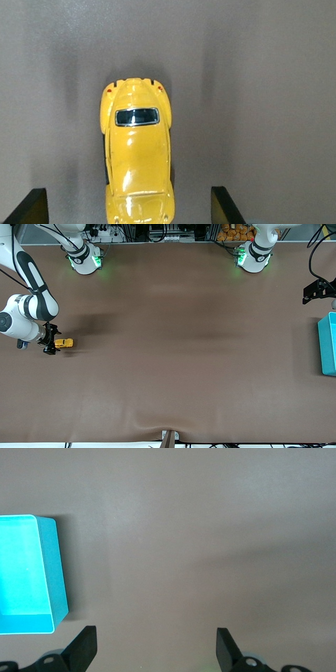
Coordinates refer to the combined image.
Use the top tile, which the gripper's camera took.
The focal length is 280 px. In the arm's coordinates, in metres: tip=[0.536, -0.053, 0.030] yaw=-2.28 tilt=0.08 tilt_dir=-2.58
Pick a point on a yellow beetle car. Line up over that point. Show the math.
Yellow beetle car: pixel (136, 157)
Where the gripper would land: (130, 180)
Error right in the picture ~ 0.005 m
Error up in the picture ~ 0.015 m
Picture right, in the arm's axes = (cos(yaw), sin(yaw)) = (cos(-2.28), sin(-2.28)) = (-0.651, -0.759)
Picture up, in the arm's axes = (-sin(yaw), cos(yaw)) = (0.759, -0.651)
Move = error right * picture right + error up * picture up = 0.005 * (-0.651, -0.759) + 0.015 * (0.759, -0.651) = (0.008, -0.014) m
Goal = tip + move = (0.536, -0.053) + (0.008, -0.014) = (0.544, -0.067) m
Length of the move = sqrt(0.008**2 + (-0.014)**2) = 0.016 m
Lined up before the move (within 0.02 m)? 0.016 < 0.02, so yes
